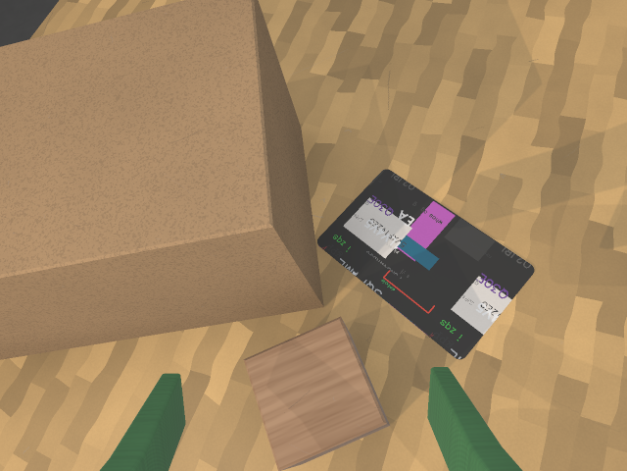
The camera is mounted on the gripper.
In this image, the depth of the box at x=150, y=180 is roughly 5.6 inches.
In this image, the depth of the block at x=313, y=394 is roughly 6.2 inches.
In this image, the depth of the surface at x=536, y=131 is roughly 8.9 inches.
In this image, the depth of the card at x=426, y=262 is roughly 8.2 inches.
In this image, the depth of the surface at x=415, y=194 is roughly 8.8 inches.
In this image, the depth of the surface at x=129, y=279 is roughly 5.9 inches.
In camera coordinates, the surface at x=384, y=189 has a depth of 8.9 inches.
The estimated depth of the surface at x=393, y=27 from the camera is 10.6 inches.
